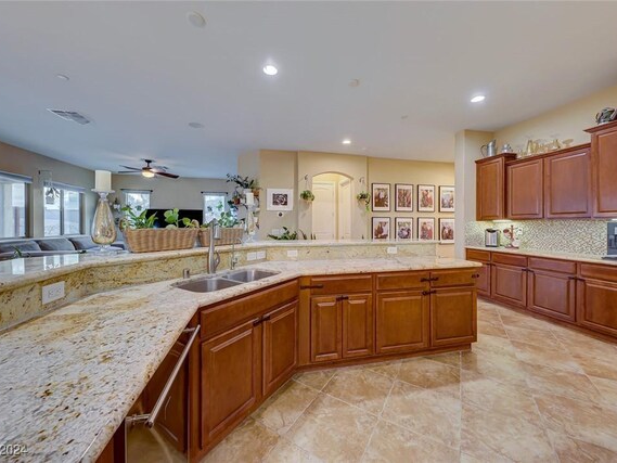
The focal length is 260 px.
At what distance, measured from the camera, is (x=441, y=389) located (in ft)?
6.53

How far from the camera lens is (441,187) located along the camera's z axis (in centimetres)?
661

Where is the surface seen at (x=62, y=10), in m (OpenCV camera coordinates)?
(-1.83, -1.65, 1.99)

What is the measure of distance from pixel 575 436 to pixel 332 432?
4.75ft

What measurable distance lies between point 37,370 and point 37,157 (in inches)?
308

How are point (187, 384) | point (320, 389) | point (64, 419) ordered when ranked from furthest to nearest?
point (320, 389) → point (187, 384) → point (64, 419)

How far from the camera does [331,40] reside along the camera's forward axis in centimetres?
227

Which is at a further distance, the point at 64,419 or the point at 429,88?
the point at 429,88

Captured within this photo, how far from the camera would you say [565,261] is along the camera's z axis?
10.0 feet

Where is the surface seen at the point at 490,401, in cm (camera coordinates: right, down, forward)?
(131, 122, 185)

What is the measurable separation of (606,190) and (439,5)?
271cm

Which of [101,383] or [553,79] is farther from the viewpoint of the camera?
[553,79]

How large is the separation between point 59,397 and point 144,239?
4.79ft

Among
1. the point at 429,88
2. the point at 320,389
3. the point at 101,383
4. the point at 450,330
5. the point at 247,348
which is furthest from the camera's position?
the point at 429,88

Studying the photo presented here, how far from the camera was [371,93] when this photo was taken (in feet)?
10.5

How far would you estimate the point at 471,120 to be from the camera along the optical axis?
4.00 metres

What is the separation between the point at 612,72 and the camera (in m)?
2.72

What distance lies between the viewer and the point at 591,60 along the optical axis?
2.53m

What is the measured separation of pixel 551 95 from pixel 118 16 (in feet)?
15.3

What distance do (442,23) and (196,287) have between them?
9.24ft

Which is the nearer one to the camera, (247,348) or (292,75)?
(247,348)

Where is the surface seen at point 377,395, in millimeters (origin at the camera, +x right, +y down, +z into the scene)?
(524, 1226, 1947)

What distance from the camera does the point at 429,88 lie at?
120 inches
